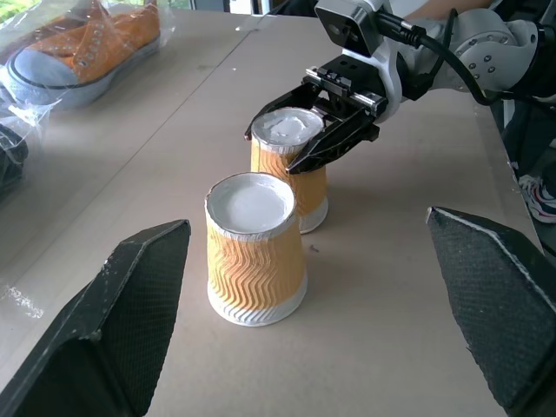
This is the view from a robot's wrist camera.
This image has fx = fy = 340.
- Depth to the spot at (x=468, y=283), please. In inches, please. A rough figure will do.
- 3 inches
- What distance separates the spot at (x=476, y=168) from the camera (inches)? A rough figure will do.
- 13 inches
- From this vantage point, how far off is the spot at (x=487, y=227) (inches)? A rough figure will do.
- 3 inches
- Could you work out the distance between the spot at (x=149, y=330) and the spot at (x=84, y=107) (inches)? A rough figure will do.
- 18 inches
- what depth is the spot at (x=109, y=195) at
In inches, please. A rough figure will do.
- 13 inches
